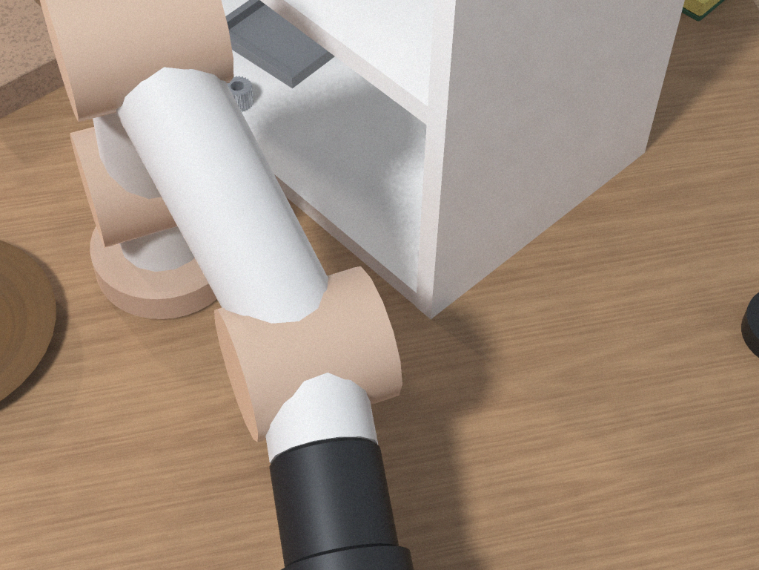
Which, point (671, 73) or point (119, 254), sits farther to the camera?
point (671, 73)

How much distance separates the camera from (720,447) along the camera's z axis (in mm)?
957

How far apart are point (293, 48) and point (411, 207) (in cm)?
22.5

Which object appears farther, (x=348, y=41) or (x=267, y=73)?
(x=267, y=73)

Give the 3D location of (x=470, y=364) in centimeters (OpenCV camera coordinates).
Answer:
(7.3, 6.4, 100.0)

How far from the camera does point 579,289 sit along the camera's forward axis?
3.437ft

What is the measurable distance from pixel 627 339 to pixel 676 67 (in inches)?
13.19

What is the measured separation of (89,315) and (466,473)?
336mm

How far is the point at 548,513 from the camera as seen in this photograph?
92.1cm

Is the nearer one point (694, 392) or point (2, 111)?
point (694, 392)

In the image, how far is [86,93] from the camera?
0.74 metres

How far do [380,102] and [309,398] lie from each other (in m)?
0.45

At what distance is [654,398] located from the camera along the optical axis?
983 millimetres

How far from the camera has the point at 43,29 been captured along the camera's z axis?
1.18m

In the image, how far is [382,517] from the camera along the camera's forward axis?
76.0 centimetres

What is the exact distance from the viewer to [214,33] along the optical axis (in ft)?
2.46

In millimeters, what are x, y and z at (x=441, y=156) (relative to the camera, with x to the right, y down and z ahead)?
(43, -90, 875)
